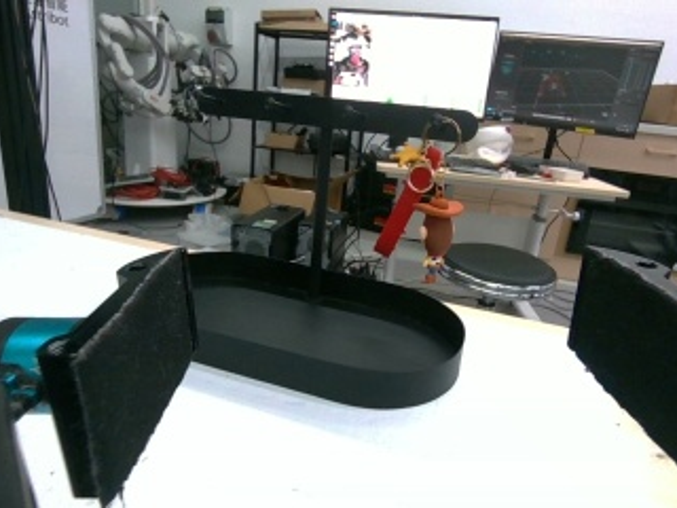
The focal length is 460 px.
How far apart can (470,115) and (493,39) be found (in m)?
1.505

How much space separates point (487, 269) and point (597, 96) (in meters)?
0.923

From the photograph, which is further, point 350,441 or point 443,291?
point 443,291

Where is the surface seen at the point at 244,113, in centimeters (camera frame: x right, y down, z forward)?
(-8.3, -12.4, 40.3)

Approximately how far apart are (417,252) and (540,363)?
2361mm

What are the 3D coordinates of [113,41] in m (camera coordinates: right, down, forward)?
(-1.224, -1.156, 2.468)

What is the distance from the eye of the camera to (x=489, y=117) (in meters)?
1.775

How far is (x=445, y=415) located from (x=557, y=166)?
61.68 inches

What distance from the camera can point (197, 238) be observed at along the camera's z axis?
102.31 inches

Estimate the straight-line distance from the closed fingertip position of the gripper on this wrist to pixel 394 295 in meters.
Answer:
0.331

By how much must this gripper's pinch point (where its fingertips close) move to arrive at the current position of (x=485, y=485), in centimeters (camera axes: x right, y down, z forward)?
(7.4, 12.2, 14.2)

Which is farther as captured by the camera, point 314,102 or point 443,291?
point 443,291

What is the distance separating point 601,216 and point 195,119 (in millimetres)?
2411

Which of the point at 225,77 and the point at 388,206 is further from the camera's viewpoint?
the point at 225,77

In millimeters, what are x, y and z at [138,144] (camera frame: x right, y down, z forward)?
(-1265, -690, 2889)

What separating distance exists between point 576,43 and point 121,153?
8.523 ft

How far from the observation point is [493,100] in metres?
1.758

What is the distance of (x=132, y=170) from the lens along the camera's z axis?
2.947 metres

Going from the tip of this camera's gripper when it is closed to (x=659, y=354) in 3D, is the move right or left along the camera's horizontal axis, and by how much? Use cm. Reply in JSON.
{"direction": "right", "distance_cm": 4.6}

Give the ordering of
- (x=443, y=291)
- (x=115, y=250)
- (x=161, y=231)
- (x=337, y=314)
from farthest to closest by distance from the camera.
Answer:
(x=161, y=231) → (x=443, y=291) → (x=115, y=250) → (x=337, y=314)

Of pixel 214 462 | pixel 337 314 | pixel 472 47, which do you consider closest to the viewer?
pixel 214 462

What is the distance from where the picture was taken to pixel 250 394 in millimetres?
312

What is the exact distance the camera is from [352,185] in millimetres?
2963

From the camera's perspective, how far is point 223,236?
2.662 meters

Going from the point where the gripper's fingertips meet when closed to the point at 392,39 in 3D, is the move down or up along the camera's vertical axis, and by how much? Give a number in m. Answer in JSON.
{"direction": "up", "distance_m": 0.778}

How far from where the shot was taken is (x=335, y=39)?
1.667m

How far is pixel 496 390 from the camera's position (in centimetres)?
34.3
